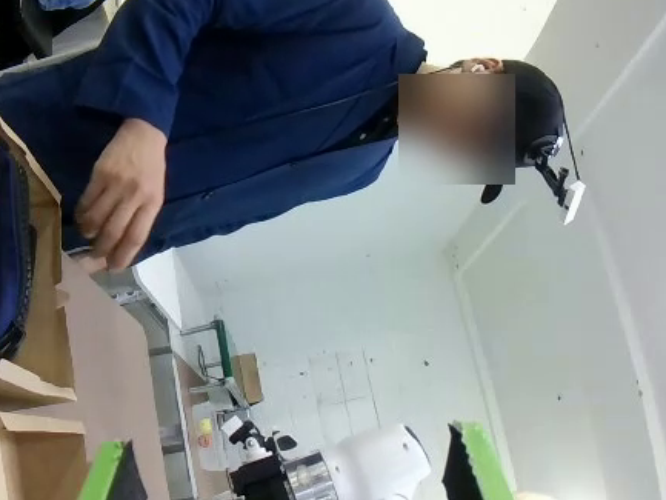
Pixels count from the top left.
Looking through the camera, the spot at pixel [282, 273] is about 378.8cm away.
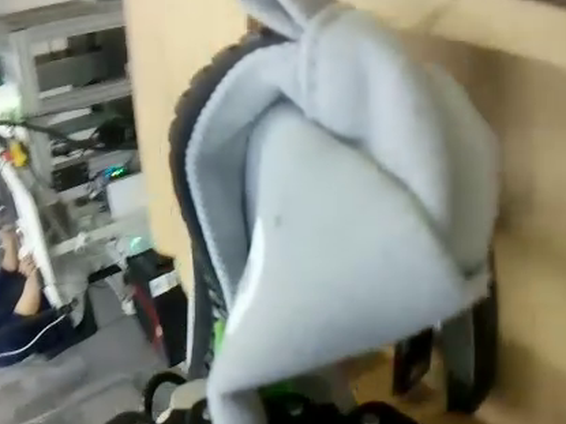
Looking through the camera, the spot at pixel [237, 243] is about 10.4cm away.
